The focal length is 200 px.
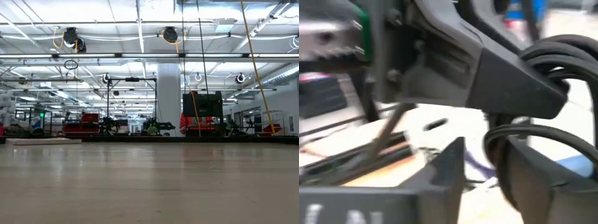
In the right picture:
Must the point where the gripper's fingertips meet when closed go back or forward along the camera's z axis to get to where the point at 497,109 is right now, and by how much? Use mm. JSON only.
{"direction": "back", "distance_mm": 20}

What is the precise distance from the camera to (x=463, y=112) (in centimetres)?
43.9

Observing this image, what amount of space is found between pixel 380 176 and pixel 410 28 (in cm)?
37.2

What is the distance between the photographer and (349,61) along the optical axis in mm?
101

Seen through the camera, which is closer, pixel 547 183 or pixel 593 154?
pixel 547 183

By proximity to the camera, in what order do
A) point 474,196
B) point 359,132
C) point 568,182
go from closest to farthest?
1. point 568,182
2. point 474,196
3. point 359,132

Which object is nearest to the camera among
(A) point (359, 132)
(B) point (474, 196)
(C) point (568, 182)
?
(C) point (568, 182)

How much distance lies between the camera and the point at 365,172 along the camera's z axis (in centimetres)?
41.4

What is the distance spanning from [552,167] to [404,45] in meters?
0.081

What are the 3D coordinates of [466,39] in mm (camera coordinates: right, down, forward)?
(7, -28, 79)

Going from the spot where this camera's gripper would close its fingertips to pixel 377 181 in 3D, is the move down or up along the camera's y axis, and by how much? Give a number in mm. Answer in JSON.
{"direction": "down", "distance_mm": 113}

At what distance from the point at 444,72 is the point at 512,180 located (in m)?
0.059

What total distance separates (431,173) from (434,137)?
1.176 ft

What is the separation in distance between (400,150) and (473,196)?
199 millimetres

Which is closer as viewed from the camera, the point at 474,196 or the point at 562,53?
the point at 562,53

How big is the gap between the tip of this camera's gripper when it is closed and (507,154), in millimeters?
13

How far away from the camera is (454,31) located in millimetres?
80

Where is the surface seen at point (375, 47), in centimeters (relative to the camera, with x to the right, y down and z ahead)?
(-3.2, -2.9, 9.2)

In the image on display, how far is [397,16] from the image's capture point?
86 millimetres

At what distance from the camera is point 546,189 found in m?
0.060

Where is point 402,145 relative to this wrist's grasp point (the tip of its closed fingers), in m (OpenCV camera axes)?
(-0.119, 0.054, 0.343)

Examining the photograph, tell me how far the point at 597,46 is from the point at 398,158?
1.353ft

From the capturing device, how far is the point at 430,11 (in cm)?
8.3

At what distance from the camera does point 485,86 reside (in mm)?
84

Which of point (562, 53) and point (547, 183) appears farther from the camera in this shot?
point (562, 53)

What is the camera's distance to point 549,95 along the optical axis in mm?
82

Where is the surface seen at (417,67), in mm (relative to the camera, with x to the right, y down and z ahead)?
(-15, -22, 101)
